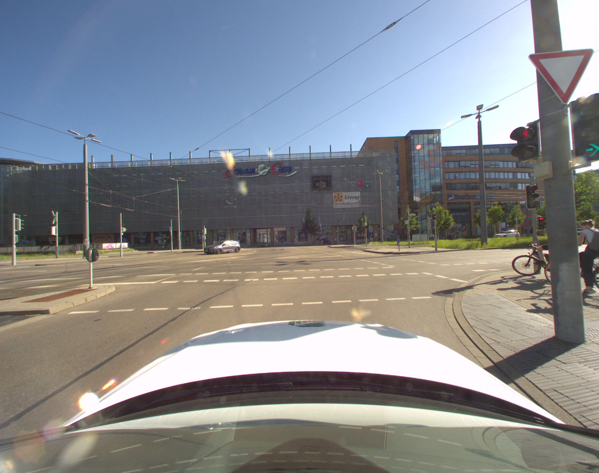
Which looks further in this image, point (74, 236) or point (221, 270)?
point (74, 236)

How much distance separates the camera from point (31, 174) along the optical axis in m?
59.9

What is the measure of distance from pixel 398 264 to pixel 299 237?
155 feet

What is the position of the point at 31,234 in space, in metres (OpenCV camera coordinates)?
(-76.05, -0.21, 62.69)

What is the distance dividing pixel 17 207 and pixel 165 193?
40.3 m

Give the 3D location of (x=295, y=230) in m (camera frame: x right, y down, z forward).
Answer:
(-2.14, -1.19, 58.47)

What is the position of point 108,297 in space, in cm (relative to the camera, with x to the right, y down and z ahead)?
(-509, 160, 584)

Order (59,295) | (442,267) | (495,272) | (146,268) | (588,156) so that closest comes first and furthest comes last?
(588,156) → (59,295) → (495,272) → (442,267) → (146,268)

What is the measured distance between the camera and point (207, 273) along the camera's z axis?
959 cm

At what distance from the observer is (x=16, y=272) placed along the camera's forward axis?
11.6 meters

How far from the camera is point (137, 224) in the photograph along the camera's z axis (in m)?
59.1

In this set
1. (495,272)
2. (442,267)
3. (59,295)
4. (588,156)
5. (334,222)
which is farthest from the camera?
(334,222)

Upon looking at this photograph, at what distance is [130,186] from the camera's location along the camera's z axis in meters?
59.3

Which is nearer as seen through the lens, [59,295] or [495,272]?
[59,295]

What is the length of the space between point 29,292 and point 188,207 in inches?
2240

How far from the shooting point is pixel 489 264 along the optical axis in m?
10.8

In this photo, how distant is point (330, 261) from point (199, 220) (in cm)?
5402

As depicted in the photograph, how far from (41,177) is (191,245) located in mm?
44169

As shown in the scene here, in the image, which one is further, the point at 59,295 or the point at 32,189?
the point at 32,189

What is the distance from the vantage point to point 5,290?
23.2 feet

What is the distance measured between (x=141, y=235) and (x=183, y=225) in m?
11.7

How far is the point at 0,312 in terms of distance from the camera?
14.9 ft

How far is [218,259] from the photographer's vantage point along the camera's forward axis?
15.9 m
